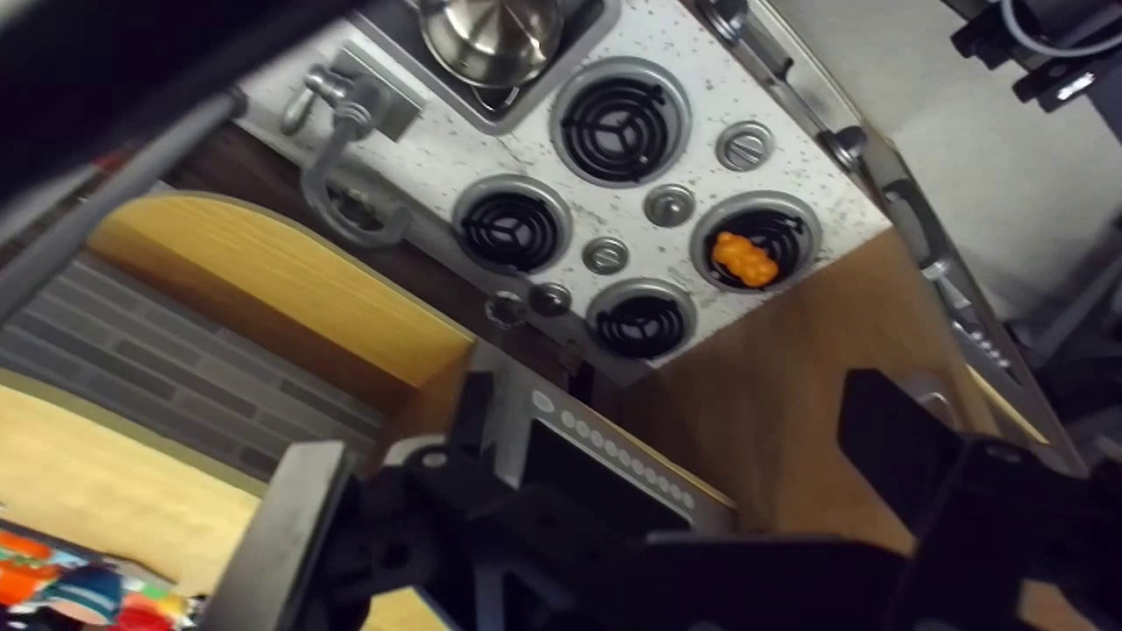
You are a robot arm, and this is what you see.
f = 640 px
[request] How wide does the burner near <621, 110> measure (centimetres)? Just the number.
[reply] 13.0
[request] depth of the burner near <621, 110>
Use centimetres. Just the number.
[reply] 61.2
